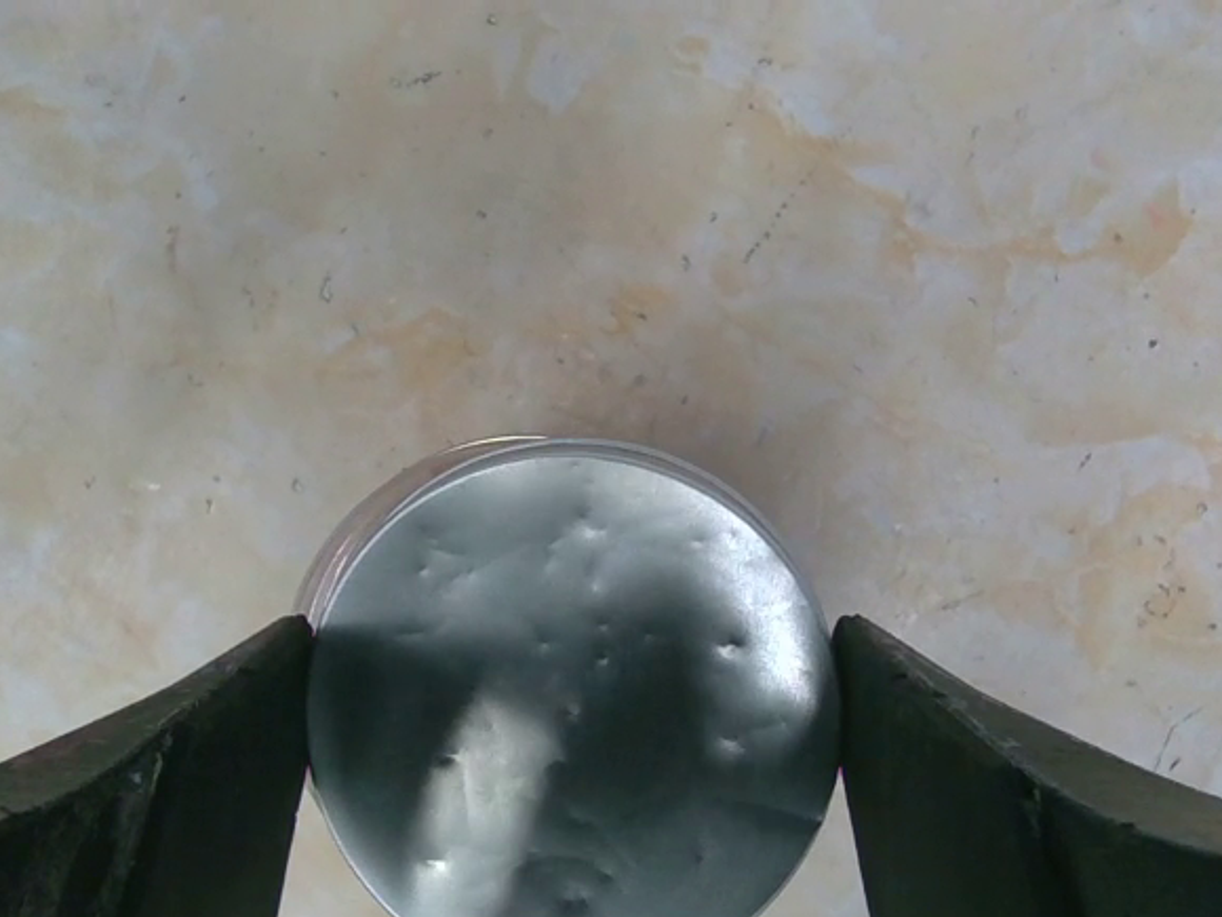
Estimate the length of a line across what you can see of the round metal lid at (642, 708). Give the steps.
Actual span ≈ 7.9 cm
Edge pixels: (308, 725), (836, 699)
Span in pixels = sqrt((836 - 308)^2 + (725 - 699)^2) = 529 px
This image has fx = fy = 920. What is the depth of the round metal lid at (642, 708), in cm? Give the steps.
Distance = focal length * actual span / span in pixels = 920 * 7.9 / 529 = 13.7 cm
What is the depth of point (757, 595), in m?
0.135
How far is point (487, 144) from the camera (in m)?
0.208
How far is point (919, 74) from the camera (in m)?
0.199
